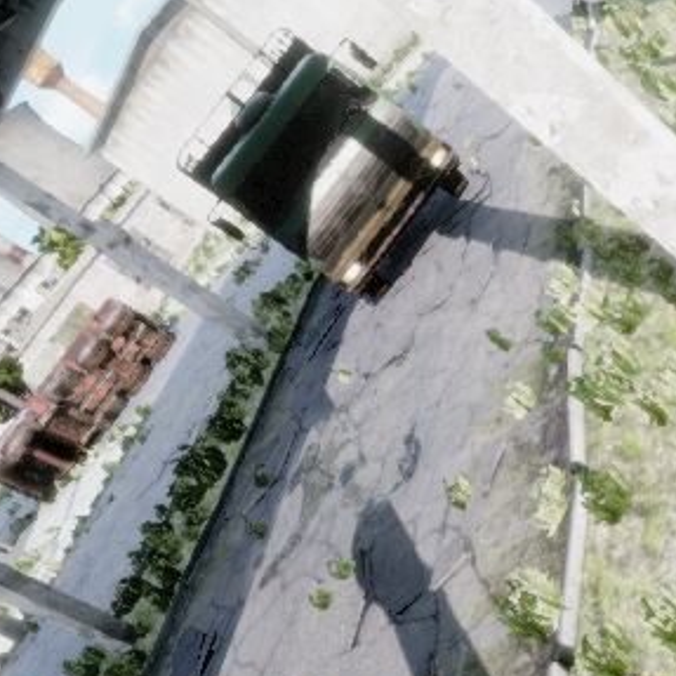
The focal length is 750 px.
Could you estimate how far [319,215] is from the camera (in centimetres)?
1187

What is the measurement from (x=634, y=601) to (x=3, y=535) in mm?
43011

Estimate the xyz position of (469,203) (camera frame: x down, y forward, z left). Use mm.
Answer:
(-2401, 12942, -2365)

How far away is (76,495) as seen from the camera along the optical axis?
101 feet

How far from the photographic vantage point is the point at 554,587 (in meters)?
5.88

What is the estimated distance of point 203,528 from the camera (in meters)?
14.7

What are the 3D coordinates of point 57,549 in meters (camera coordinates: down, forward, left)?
(6.44, 27.18, 8.63)

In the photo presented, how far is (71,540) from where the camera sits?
2550 cm

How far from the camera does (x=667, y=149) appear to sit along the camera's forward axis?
15.8ft

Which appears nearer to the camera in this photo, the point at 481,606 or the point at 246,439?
the point at 481,606

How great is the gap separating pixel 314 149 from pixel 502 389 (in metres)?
7.07

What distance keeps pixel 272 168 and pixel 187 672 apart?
824 cm

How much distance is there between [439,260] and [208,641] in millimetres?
6443

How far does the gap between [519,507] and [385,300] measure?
6794mm

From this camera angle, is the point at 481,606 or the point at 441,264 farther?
the point at 441,264

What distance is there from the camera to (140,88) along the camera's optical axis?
35.0 metres

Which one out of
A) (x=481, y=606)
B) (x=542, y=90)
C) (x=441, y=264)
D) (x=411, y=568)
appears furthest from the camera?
(x=441, y=264)

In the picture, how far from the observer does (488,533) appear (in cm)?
739

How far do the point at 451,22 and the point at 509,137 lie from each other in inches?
354

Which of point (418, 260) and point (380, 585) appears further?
point (418, 260)

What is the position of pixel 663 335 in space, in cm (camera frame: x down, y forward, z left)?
(-3, 662, -299)

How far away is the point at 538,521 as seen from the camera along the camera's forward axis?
22.4ft

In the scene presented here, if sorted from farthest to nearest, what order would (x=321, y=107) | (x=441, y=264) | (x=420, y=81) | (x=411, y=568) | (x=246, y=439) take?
(x=420, y=81), (x=246, y=439), (x=321, y=107), (x=441, y=264), (x=411, y=568)
